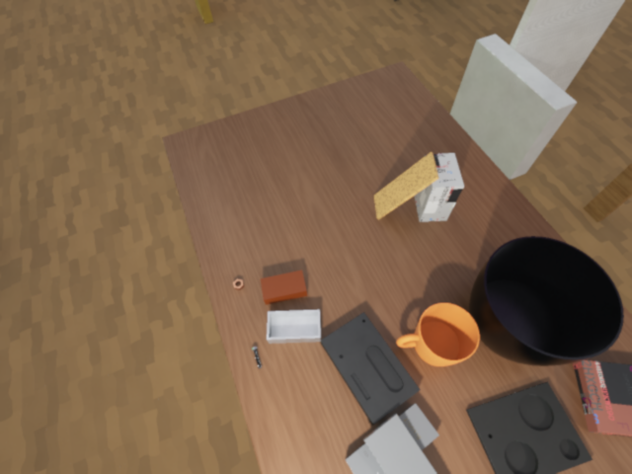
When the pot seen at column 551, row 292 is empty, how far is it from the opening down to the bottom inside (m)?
0.114 metres.
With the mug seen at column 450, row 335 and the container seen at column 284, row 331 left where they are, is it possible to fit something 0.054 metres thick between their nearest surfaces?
Yep.
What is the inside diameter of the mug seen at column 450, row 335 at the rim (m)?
0.079 metres.
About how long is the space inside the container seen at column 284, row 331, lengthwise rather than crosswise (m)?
0.077 metres.
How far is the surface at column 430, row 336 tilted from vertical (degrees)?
90°.
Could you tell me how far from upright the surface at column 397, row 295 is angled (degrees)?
90°.
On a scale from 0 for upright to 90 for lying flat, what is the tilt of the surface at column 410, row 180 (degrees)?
36°.
